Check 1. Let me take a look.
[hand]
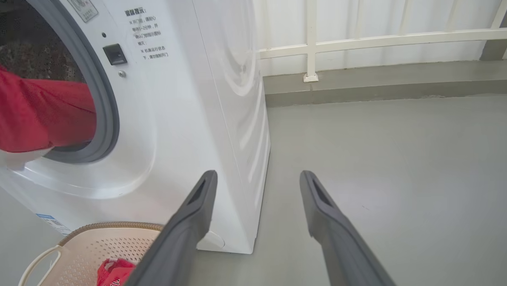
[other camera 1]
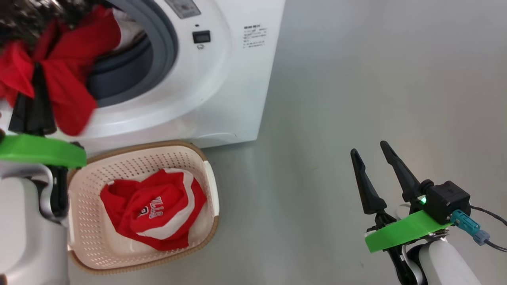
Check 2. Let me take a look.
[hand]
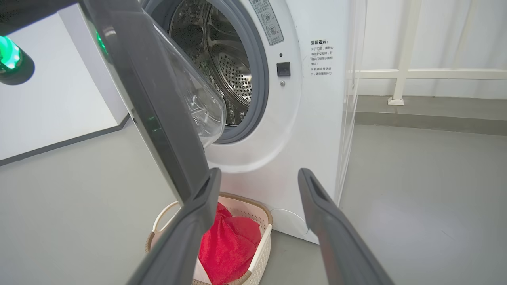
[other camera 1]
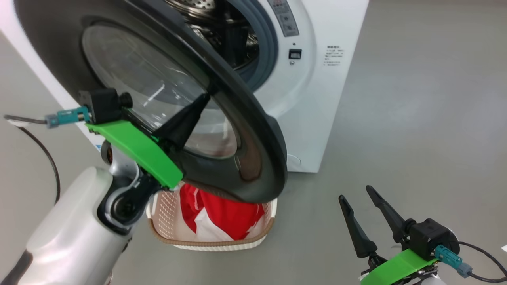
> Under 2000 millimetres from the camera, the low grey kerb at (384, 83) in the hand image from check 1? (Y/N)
Y
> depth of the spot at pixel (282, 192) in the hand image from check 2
The spot at pixel (282, 192) in the hand image from check 2 sits 477 millimetres from the camera.
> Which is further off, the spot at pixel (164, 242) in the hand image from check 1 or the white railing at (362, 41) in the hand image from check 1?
Comparing how far the spot at pixel (164, 242) in the hand image from check 1 and the white railing at (362, 41) in the hand image from check 1 are from the camera, the farther is the white railing at (362, 41) in the hand image from check 1.
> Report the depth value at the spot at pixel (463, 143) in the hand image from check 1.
The camera is separated from the spot at pixel (463, 143) in the hand image from check 1 by 732 millimetres.
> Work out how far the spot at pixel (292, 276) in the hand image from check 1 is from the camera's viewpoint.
Seen from the camera, the spot at pixel (292, 276) in the hand image from check 1 lies at a depth of 458 millimetres.
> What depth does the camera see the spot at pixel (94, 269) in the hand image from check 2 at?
The range from the camera to the spot at pixel (94, 269) in the hand image from check 2 is 620 millimetres.
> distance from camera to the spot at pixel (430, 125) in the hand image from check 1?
The spot at pixel (430, 125) in the hand image from check 1 appears at a camera distance of 839 millimetres.
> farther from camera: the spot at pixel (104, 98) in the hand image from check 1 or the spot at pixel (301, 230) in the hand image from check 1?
Ranking the spot at pixel (104, 98) in the hand image from check 1 and the spot at pixel (301, 230) in the hand image from check 1 by depth, the farther comes out as the spot at pixel (301, 230) in the hand image from check 1.
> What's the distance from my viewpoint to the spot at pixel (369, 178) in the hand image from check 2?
The image puts the spot at pixel (369, 178) in the hand image from check 2 at a depth of 754 millimetres.
